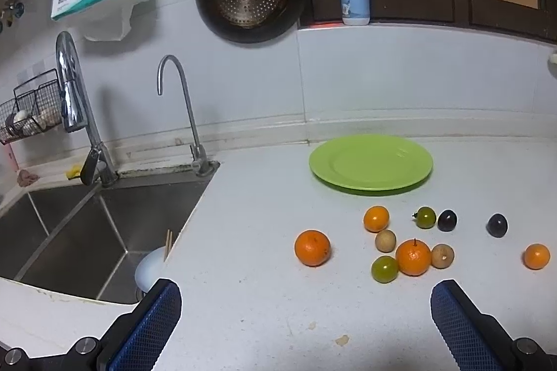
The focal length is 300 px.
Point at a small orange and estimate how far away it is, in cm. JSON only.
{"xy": [313, 247], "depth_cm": 32.7}
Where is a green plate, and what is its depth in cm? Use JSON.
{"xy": [357, 162], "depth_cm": 54.9}
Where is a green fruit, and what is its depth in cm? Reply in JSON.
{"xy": [384, 269], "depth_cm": 30.1}
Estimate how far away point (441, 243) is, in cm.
31.8
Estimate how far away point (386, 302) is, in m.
0.286
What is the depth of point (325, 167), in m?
0.517
